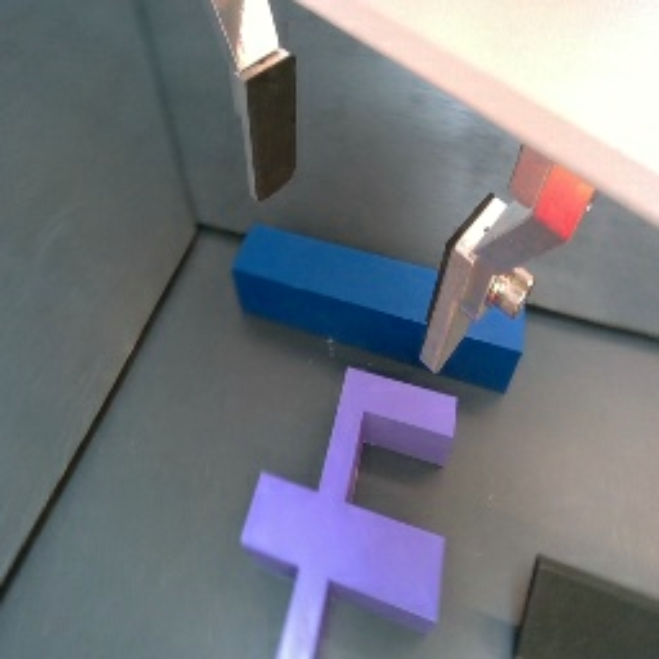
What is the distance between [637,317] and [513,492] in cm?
13.7

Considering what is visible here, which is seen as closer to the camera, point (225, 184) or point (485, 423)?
point (485, 423)

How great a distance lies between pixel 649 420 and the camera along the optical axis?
0.255 m

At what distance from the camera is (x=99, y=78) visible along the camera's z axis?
0.314 meters

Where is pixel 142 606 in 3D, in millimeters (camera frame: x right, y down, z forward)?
(-101, 116, 225)

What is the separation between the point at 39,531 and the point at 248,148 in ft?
0.734

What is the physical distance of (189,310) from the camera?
1.066 feet

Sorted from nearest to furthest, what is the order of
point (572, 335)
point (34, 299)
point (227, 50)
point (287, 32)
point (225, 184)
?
point (227, 50), point (34, 299), point (572, 335), point (287, 32), point (225, 184)

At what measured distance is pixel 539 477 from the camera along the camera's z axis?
0.798 feet

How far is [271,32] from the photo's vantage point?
6.12 inches

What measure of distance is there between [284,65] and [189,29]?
0.793 ft

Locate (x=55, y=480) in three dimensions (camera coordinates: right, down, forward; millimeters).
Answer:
(-169, 71, 254)

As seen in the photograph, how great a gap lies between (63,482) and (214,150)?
226mm

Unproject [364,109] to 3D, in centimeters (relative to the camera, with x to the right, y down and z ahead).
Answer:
(3.3, -13.1, 31.3)

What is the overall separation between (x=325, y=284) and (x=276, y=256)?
43 mm

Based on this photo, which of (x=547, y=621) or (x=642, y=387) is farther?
(x=642, y=387)

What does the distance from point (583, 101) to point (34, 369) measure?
11.87 inches

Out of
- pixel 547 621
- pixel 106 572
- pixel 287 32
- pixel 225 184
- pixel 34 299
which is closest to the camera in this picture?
pixel 547 621

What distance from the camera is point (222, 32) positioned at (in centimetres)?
14.3

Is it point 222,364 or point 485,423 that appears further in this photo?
point 222,364

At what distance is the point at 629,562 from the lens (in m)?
0.218

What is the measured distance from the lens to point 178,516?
24.8cm

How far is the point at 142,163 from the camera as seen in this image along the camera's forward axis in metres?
0.331
